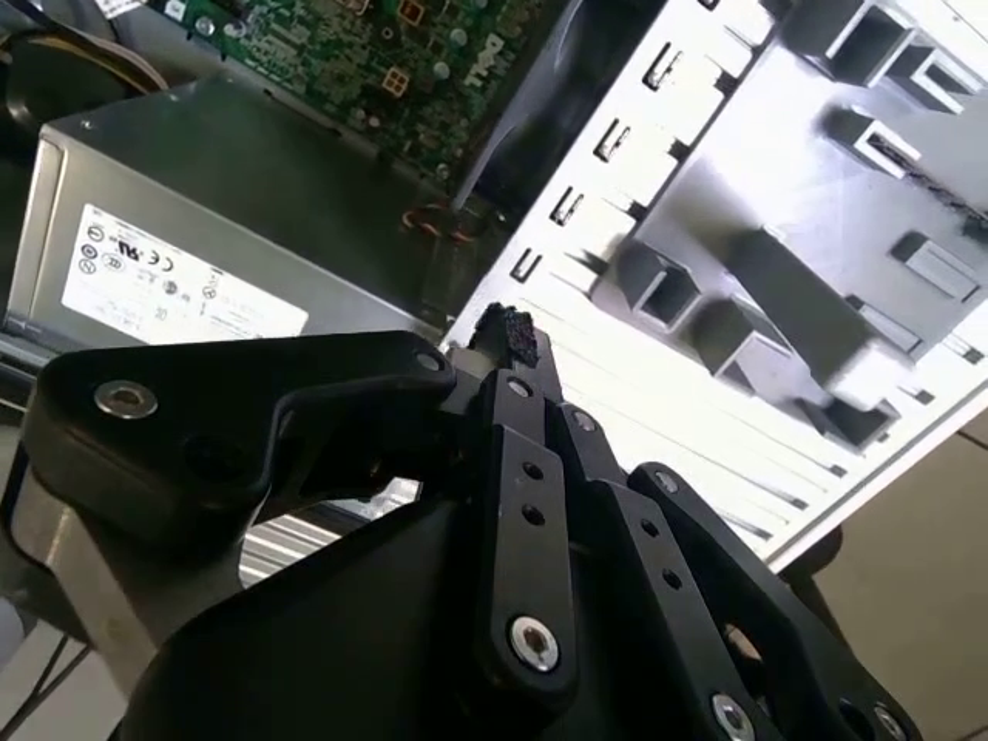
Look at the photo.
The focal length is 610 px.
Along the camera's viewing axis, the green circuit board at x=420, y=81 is 30.7 cm out.
